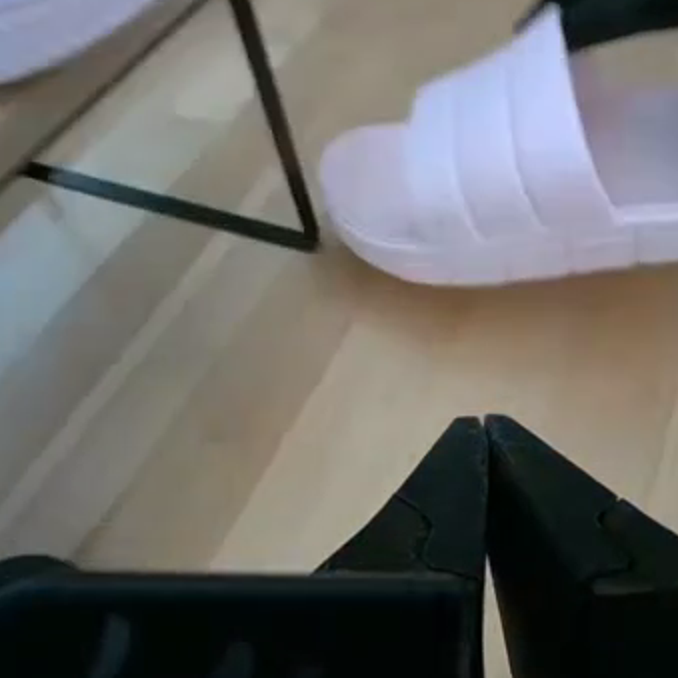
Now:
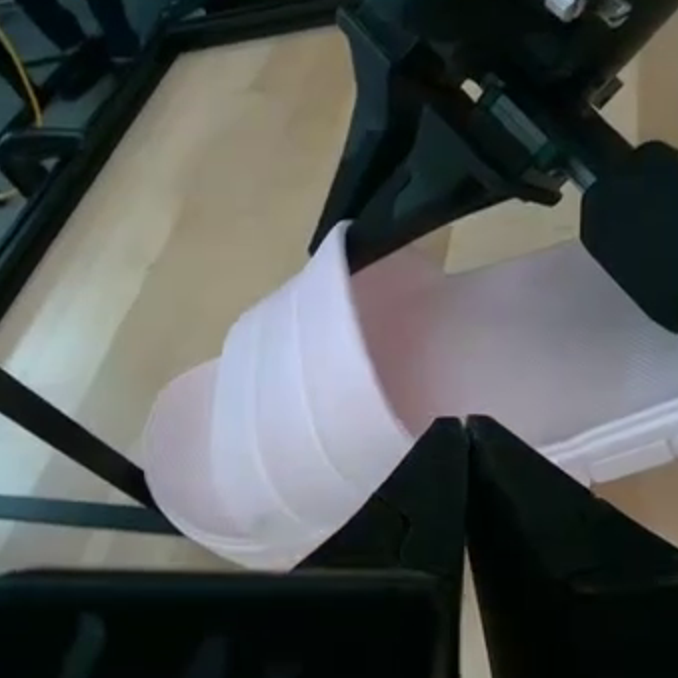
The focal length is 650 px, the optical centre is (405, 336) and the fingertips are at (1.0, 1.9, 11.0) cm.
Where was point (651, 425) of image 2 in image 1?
out of view
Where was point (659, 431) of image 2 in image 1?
out of view
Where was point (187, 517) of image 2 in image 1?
[350, 213]
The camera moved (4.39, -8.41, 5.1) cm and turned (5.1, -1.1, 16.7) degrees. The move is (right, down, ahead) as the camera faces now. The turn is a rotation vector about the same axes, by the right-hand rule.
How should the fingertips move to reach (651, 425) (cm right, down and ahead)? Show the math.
Same point in image 1: out of view, so can't triangulate
Depth ≈ 16.9 cm
Right of the camera = (x - centre x) * depth / focal length = (651 - 405) * 16.9 / 650 = 6.4 cm
Down from the camera = (y - centre y) * depth / focal length = (425 - 336) * 16.9 / 650 = 2.3 cm
Offset = (right, down, depth) - fingertips = (6.4, 2.3, 16.9) - (1.0, 1.9, 11.0) = (5.4, 0.4, 5.9) cm
If I closed now, would that point be between the fingertips? no
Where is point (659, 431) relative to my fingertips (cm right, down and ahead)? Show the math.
Same point in image 1: out of view, so can't triangulate
Depth ≈ 16.8 cm
Right of the camera = (x - centre x) * depth / focal length = (659 - 405) * 16.8 / 650 = 6.6 cm
Down from the camera = (y - centre y) * depth / focal length = (431 - 336) * 16.8 / 650 = 2.5 cm
Offset = (right, down, depth) - fingertips = (6.6, 2.5, 16.8) - (1.0, 1.9, 11.0) = (5.6, 0.6, 5.8) cm
If I closed now, would that point be between the fingertips? no
